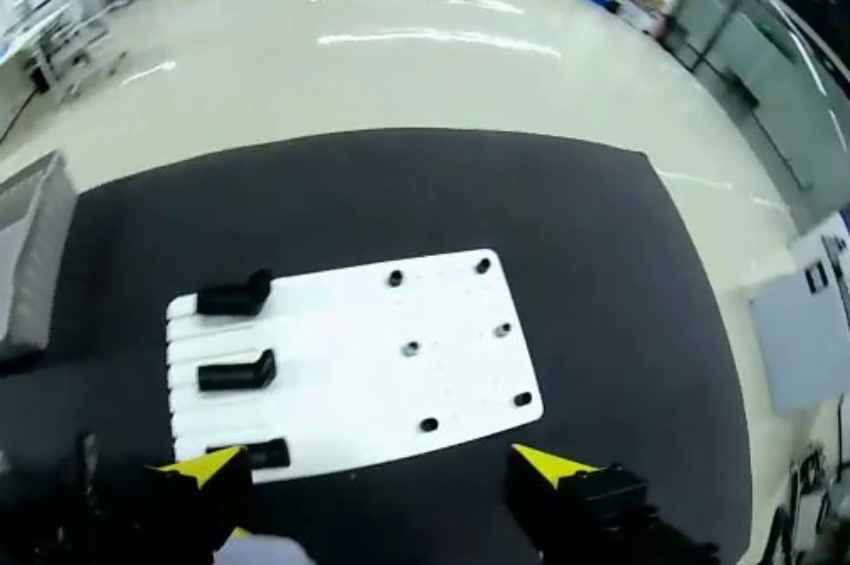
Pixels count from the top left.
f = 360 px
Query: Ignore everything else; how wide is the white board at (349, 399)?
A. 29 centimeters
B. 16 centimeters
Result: B.
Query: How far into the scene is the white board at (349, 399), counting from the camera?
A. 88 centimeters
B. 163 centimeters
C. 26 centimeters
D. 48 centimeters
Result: C.
